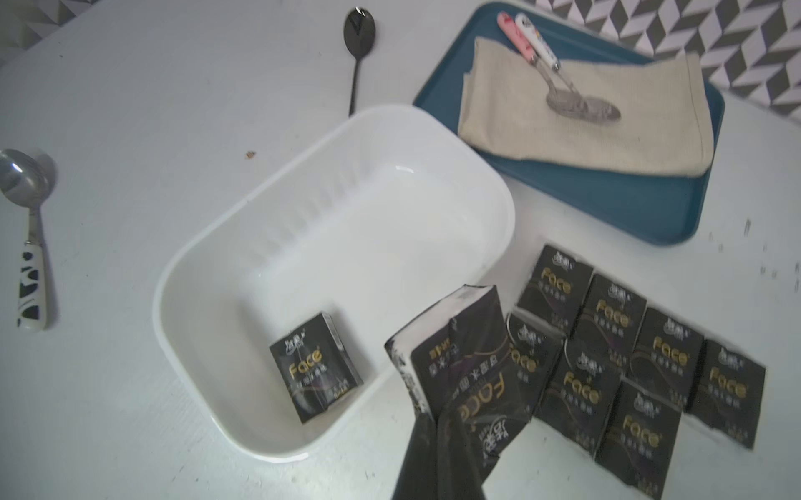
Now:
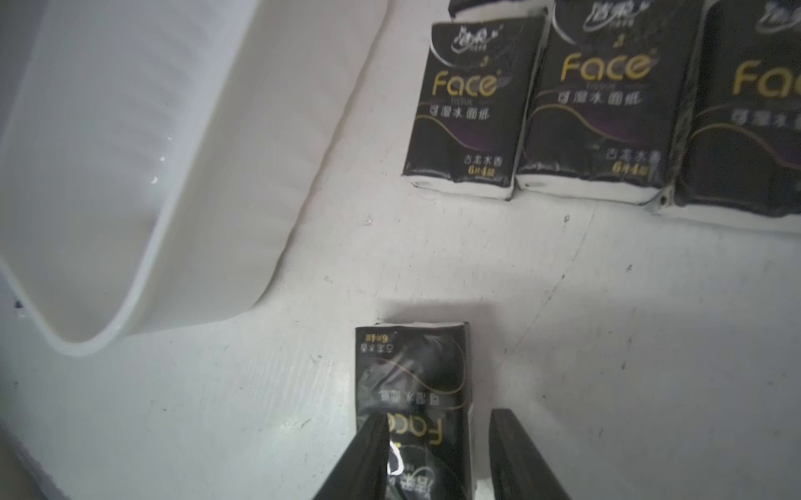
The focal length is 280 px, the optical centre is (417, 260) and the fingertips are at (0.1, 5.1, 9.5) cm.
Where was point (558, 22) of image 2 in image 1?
[567, 353]
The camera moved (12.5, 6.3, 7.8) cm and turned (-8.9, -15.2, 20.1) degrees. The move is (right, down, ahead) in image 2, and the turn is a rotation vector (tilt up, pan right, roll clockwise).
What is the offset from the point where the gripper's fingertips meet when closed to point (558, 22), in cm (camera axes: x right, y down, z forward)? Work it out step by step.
Match in image 1: (567, 353)
Lens distortion: small, but non-square pixels can throw off triangulation
Estimated depth ~ 10.0 cm
Right of the camera ~ 5.0 cm
Down from the camera ~ -7.9 cm
Offset = (right, down, depth) - fingertips = (5.0, -7.9, 10.0) - (0.1, 5.1, 9.5) = (4.9, -13.0, 0.5) cm
Between the fingers? no
